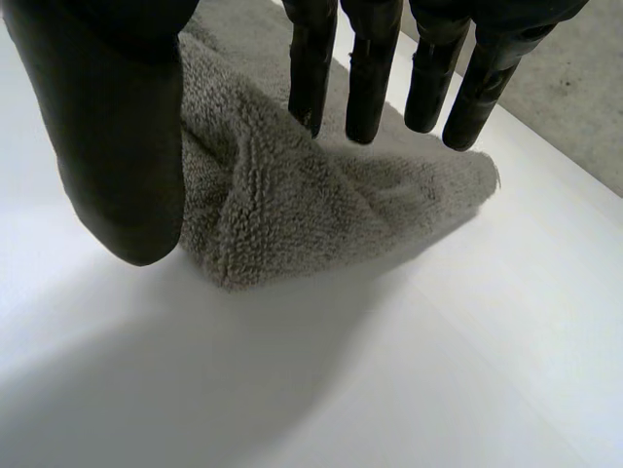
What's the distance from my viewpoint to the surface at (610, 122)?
Approx. 0.551 m
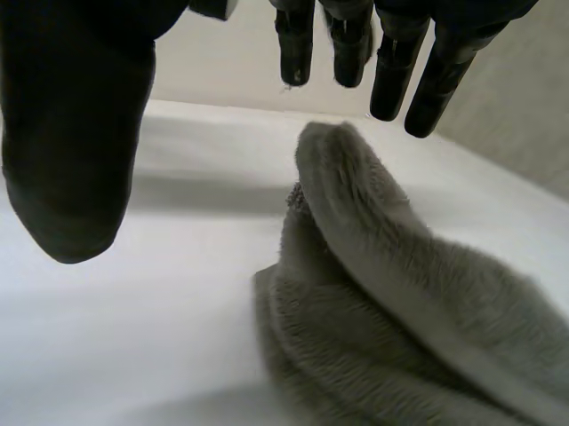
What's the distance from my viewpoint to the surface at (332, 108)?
Approx. 0.803 m
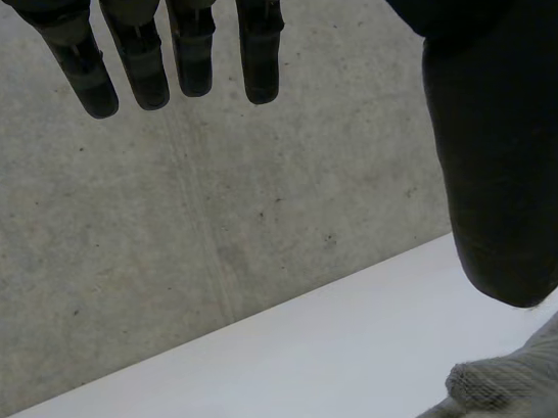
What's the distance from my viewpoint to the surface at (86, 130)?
Approx. 0.567 m
